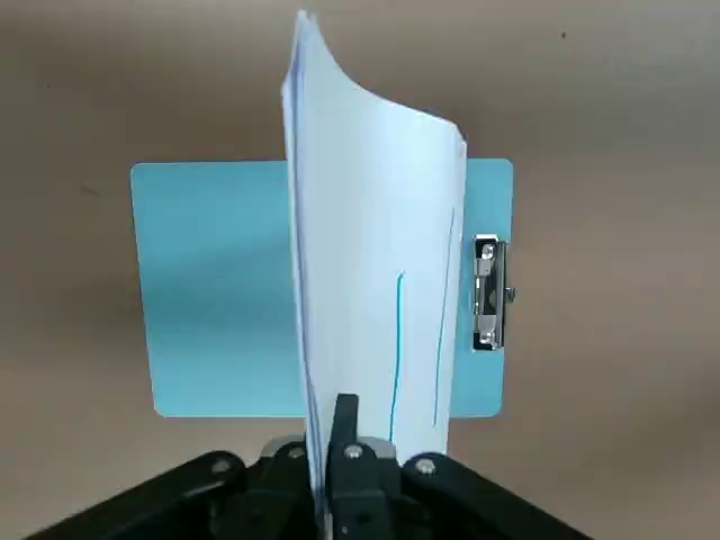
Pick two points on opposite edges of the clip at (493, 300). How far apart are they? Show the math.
Actual size ≈ 9.6 cm
Opposite edges: (493, 235), (493, 349)
Apparent size = 349 - 235 = 114 px
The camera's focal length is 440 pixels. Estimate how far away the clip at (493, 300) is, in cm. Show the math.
Depth = focal length · actual size / apparent size = 440 · 9.6 / 114 = 37.1 cm
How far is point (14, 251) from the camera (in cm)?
36.7
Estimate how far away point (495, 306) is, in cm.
36.5
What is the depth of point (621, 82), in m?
0.339
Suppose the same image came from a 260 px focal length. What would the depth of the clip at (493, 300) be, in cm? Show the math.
Depth = focal length · actual size / apparent size = 260 · 9.6 / 114 = 21.9 cm
